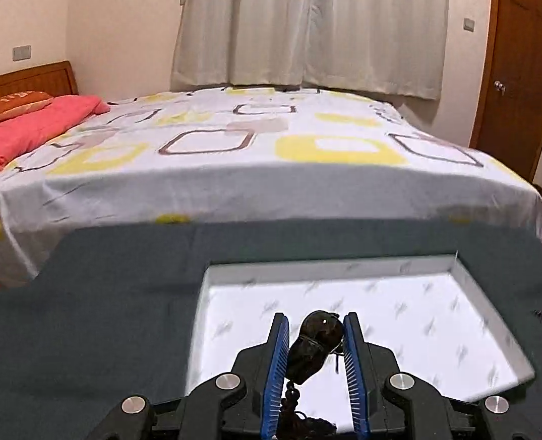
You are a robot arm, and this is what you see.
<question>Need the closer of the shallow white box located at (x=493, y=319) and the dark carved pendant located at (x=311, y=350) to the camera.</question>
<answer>the dark carved pendant</answer>
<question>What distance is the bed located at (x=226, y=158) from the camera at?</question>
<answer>around 590 mm</answer>
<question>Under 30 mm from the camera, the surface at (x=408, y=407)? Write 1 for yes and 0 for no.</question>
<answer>0</answer>
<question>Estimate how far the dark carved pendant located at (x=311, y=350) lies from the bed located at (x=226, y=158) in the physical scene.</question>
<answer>around 521 mm</answer>
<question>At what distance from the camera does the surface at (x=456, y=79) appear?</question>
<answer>around 1695 mm</answer>
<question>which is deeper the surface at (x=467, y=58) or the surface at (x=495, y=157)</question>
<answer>the surface at (x=495, y=157)</answer>
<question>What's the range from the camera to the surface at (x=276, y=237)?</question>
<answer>around 497 mm</answer>
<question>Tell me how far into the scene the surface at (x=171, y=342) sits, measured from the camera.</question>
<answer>around 297 mm</answer>
